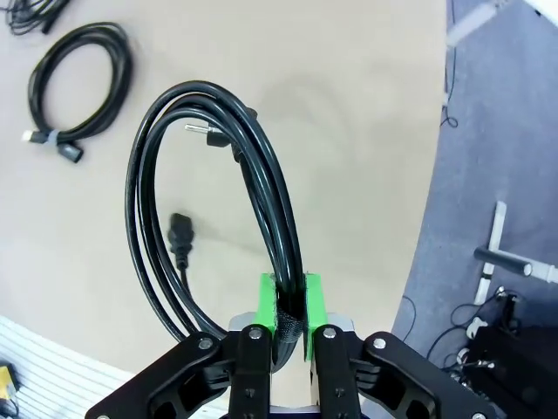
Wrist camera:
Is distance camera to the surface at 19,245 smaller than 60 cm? Yep.
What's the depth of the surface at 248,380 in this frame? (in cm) Looks like 8.1 cm.
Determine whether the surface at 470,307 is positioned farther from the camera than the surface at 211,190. Yep.
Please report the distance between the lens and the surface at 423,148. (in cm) Approximately 32.3 cm.
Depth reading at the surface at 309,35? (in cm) That's 30.6 cm.
